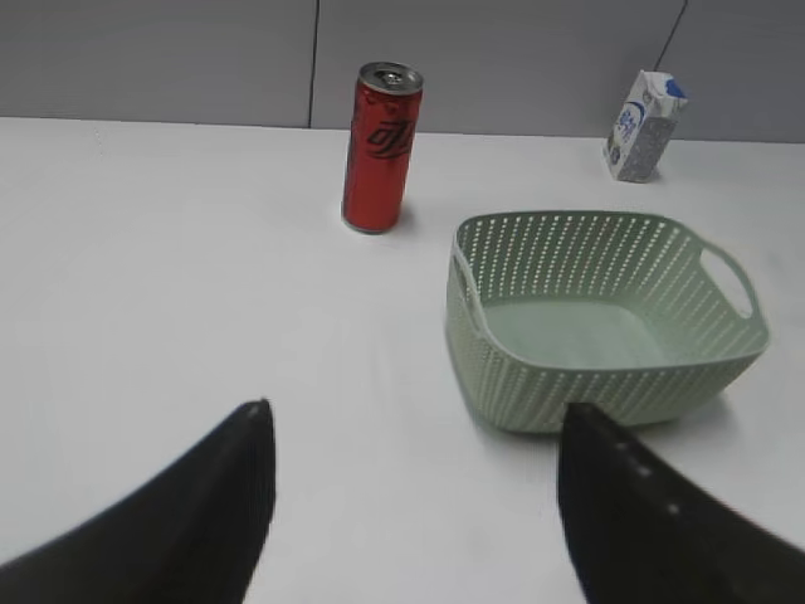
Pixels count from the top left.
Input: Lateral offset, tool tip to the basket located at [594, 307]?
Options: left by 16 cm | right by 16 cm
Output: right by 16 cm
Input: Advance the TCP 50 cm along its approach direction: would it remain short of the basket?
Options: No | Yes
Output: No
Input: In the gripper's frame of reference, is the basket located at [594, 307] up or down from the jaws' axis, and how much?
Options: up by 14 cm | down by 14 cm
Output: down by 14 cm
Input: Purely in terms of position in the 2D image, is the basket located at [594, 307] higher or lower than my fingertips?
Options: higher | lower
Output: higher
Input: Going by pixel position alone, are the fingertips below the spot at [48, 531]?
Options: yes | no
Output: no
